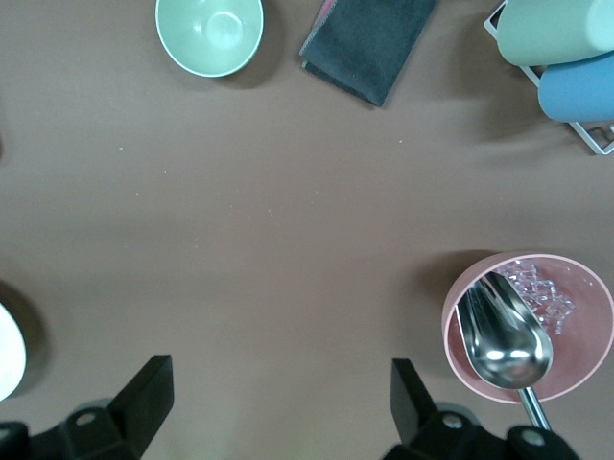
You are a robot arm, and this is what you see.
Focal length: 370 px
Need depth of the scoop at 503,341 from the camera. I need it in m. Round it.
0.45 meters
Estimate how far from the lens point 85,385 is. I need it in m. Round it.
0.60 meters
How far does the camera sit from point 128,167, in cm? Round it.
50 centimeters
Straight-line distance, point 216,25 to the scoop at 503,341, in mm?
519 millimeters
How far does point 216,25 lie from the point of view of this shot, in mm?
444 millimeters
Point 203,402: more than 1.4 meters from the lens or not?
Nope
